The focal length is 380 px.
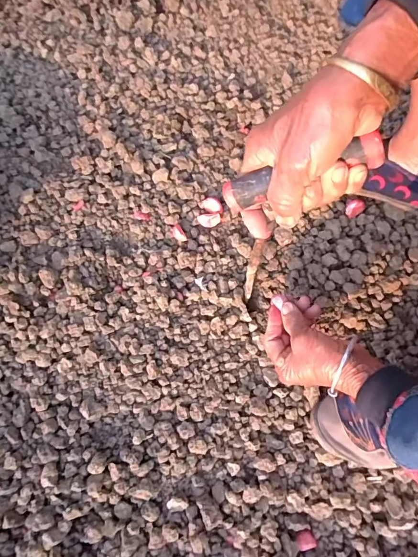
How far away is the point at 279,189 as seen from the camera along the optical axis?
271mm

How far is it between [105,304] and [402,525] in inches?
17.13

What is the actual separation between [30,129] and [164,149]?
215 millimetres

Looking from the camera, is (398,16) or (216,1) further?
(216,1)

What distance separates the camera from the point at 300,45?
0.632m

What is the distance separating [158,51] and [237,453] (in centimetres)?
61.7

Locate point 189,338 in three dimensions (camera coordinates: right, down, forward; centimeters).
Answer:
(-2.5, 7.9, 49.8)

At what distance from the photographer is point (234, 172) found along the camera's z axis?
1.845ft

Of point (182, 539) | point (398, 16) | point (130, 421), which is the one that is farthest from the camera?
point (130, 421)

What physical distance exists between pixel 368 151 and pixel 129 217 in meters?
0.363

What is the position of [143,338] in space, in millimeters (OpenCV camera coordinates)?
(-86, 80, 500)

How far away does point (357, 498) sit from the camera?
0.438m

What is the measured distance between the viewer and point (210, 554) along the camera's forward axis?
1.384 ft

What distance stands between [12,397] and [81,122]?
0.417 m

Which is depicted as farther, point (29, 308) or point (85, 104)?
point (85, 104)

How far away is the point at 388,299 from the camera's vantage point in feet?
1.663

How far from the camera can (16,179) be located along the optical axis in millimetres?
569

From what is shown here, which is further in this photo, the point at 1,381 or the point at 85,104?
the point at 85,104

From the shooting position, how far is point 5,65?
63.6 cm

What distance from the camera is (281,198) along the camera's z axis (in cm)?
27.3

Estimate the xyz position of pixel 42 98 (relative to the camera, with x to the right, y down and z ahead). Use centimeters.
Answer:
(-26.8, -29.0, 61.1)

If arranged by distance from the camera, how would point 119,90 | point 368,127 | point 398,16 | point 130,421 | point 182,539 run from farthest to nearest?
point 119,90 → point 130,421 → point 182,539 → point 368,127 → point 398,16

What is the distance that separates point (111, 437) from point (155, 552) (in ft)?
0.439
